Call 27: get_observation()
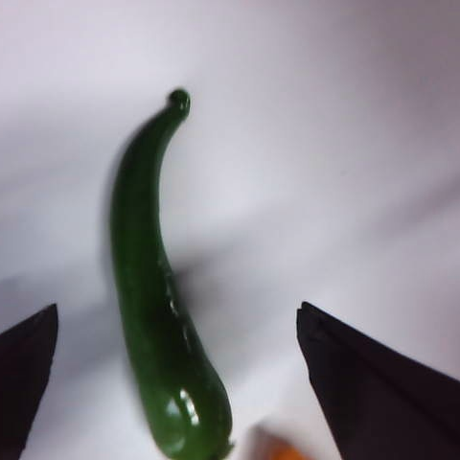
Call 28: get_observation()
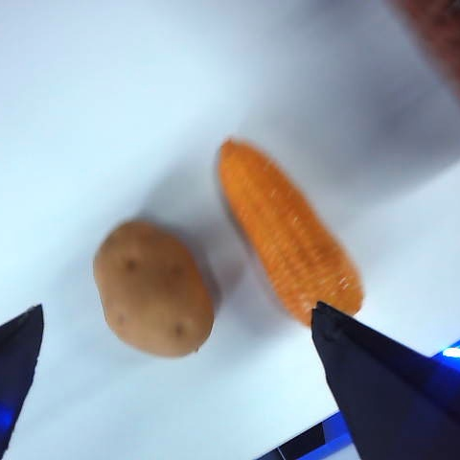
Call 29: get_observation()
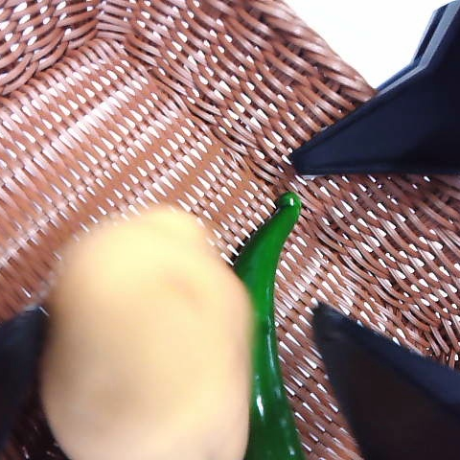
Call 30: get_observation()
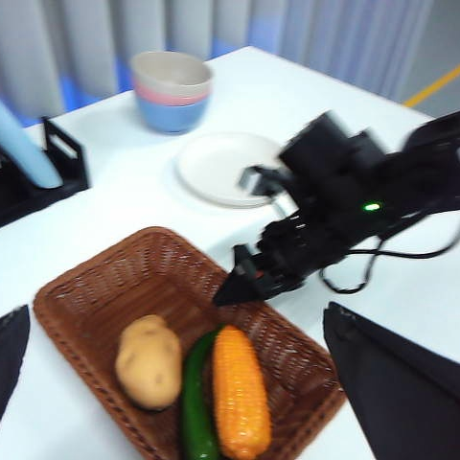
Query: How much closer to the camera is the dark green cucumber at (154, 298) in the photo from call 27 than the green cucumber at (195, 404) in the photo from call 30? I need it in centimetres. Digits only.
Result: 23.8
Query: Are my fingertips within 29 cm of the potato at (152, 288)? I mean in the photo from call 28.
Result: Yep
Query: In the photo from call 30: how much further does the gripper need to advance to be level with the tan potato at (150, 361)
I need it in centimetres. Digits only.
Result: 23.7
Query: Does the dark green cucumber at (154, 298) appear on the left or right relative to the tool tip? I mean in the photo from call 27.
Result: left
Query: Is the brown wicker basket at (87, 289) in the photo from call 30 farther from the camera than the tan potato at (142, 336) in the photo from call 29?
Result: Yep
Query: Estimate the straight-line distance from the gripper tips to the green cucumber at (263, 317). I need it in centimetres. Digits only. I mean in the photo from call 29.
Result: 3.5
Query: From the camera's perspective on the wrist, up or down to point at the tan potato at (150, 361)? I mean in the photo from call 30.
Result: down
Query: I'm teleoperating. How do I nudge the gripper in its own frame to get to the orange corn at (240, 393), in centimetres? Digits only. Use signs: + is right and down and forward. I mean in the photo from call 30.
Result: (5.7, 20.9, 20.8)
